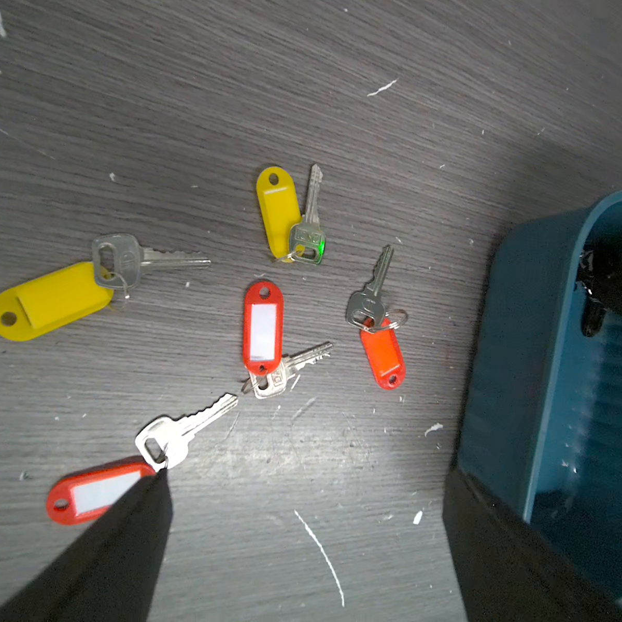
Can you tell me whether the yellow-tagged key seen at <51, 301> is more than 20 centimeters from the gripper's fingertips in a straight line? Nope.
Which way — right or left — should the gripper move to line up with the red-tagged key seen at <266, 301>? Left.
Would a 6.5 centimeters forward shift leave the gripper's fingertips beyond the red-tagged key seen at <266, 301>? Nope.
